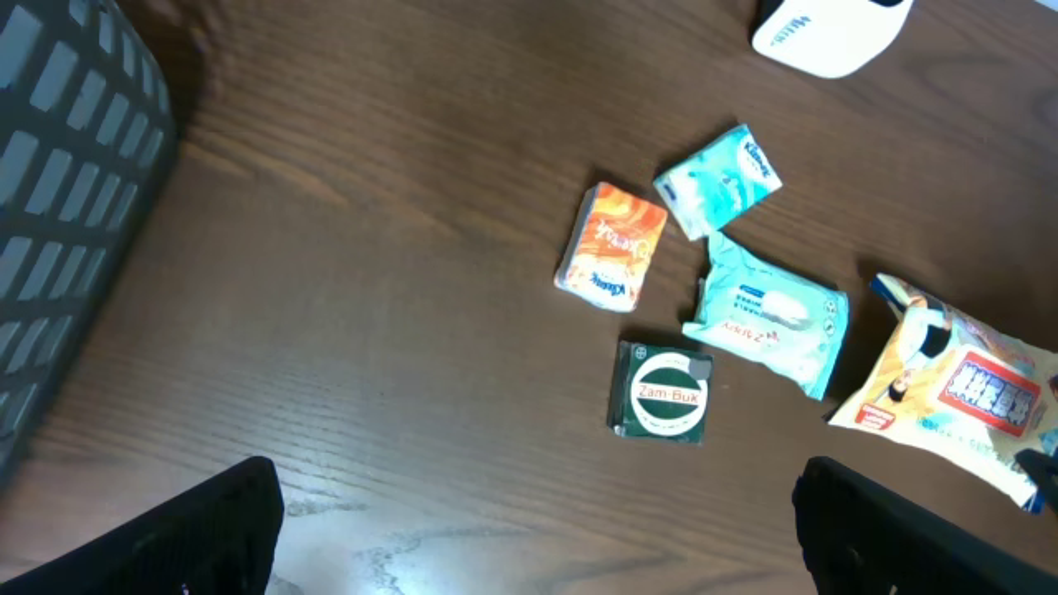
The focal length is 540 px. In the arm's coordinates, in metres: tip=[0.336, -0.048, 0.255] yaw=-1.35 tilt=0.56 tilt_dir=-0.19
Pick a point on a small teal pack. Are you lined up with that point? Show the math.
Small teal pack: pixel (714, 187)
Where the gripper would land: (432, 371)
Gap right in the image ~ 0.186 m
Gap up in the image ~ 0.125 m
Image right, in the arm's axes = (cos(yaw), sin(yaw)) = (cos(-1.35), sin(-1.35)) = (0.219, -0.976)
Image up, in the arm's axes = (-sin(yaw), cos(yaw)) = (0.976, 0.219)
Move = gap right * image right + gap up * image up = 0.186 * (0.219, -0.976) + 0.125 * (0.976, 0.219) = (0.163, -0.154) m
New position = tip + move = (0.336, -0.048) + (0.163, -0.154) = (0.499, -0.202) m
Distance to move = sqrt(0.163**2 + (-0.154)**2) = 0.224 m
Lined up (within 0.02 m)? 0.224 >= 0.02, so no
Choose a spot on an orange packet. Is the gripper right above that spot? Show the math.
Orange packet: pixel (619, 225)
Where the gripper would land: (432, 371)
Gap right in the image ~ 0.116 m
Gap up in the image ~ 0.095 m
Image right, in the arm's axes = (cos(yaw), sin(yaw)) = (cos(-1.35), sin(-1.35)) = (0.219, -0.976)
Image up, in the arm's axes = (-sin(yaw), cos(yaw)) = (0.976, 0.219)
Move = gap right * image right + gap up * image up = 0.116 * (0.219, -0.976) + 0.095 * (0.976, 0.219) = (0.118, -0.092) m
New position = tip + move = (0.336, -0.048) + (0.118, -0.092) = (0.454, -0.140) m
Distance to move = sqrt(0.118**2 + (-0.092)**2) = 0.150 m
Lined up (within 0.02 m)? 0.150 >= 0.02, so no
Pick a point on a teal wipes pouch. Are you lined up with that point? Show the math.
Teal wipes pouch: pixel (772, 316)
Where the gripper would land: (432, 371)
Gap right in the image ~ 0.228 m
Gap up in the image ~ 0.037 m
Image right, in the arm's axes = (cos(yaw), sin(yaw)) = (cos(-1.35), sin(-1.35)) = (0.219, -0.976)
Image up, in the arm's axes = (-sin(yaw), cos(yaw)) = (0.976, 0.219)
Move = gap right * image right + gap up * image up = 0.228 * (0.219, -0.976) + 0.037 * (0.976, 0.219) = (0.086, -0.214) m
New position = tip + move = (0.336, -0.048) + (0.086, -0.214) = (0.422, -0.262) m
Distance to move = sqrt(0.086**2 + (-0.214)**2) = 0.231 m
Lined up (within 0.02 m)? 0.231 >= 0.02, so no
